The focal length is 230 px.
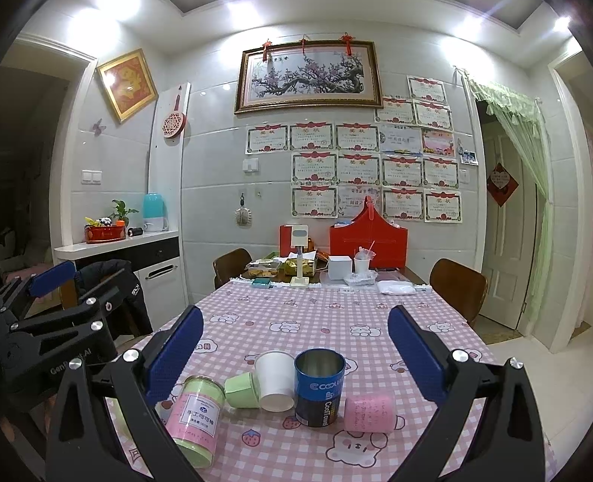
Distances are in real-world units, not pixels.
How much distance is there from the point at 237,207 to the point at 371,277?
3.163ft

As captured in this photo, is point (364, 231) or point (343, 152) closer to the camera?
point (364, 231)

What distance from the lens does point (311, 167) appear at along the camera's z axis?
1343 mm

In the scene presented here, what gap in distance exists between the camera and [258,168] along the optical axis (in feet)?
4.599

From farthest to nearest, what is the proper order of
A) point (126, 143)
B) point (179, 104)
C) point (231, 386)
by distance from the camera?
point (179, 104) → point (126, 143) → point (231, 386)

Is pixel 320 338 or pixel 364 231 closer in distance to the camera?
pixel 320 338

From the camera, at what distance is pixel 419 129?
1183mm

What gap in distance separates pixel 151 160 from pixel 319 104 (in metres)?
1.332

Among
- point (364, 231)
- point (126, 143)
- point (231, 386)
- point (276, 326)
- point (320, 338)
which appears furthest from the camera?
point (126, 143)

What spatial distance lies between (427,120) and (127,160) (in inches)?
81.62

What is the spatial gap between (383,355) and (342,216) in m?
1.002

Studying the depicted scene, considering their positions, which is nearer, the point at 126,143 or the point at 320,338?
the point at 320,338

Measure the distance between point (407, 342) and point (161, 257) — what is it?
1.592 metres

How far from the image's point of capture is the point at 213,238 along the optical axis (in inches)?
59.88

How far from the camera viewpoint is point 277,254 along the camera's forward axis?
55.96 inches

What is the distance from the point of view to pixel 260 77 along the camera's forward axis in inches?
51.27

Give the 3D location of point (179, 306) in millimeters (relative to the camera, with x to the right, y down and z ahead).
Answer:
(-870, 485, 1516)

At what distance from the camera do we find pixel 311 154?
4.370 feet

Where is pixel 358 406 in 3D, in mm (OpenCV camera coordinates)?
(81, 215, 239)

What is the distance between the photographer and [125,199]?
1306 millimetres

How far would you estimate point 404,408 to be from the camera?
267 mm

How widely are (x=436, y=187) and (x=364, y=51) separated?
1.051 meters

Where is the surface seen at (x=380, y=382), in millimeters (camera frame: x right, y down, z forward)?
(153, 255, 342)
